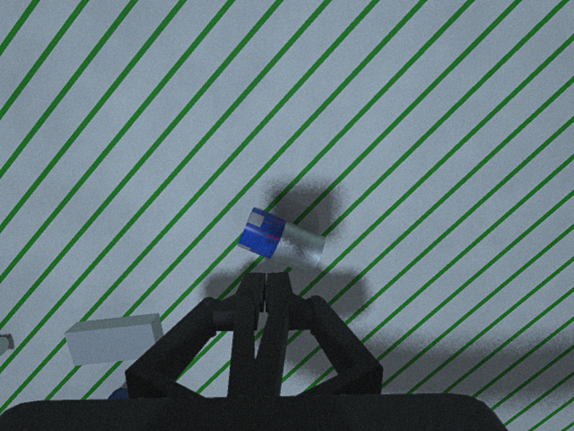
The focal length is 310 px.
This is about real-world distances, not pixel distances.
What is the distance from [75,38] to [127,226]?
14.3 cm

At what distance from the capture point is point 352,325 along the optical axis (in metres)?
0.279

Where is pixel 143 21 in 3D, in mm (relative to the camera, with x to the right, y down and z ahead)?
(-104, -140, 222)

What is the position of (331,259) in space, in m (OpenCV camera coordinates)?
(0.038, 0.037, 0.264)

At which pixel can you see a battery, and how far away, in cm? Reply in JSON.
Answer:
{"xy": [282, 241], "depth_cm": 22.6}

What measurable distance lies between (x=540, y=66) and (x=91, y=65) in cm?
33.7

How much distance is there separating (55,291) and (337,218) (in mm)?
252

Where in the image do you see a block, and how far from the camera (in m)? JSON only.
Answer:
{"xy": [113, 338], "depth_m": 0.259}

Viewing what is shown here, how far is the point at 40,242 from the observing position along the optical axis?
0.844 ft

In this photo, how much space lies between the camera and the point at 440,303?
0.275 metres

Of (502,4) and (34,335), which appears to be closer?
(502,4)

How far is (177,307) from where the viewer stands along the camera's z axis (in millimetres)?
272

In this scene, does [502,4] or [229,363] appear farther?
[229,363]

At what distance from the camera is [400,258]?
0.870 feet

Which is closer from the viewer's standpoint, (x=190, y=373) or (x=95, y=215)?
(x=95, y=215)

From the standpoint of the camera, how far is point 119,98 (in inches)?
9.17

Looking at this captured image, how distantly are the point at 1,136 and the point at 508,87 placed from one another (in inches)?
15.42

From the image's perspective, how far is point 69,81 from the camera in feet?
0.754

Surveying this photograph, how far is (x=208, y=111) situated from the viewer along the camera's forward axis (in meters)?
0.236
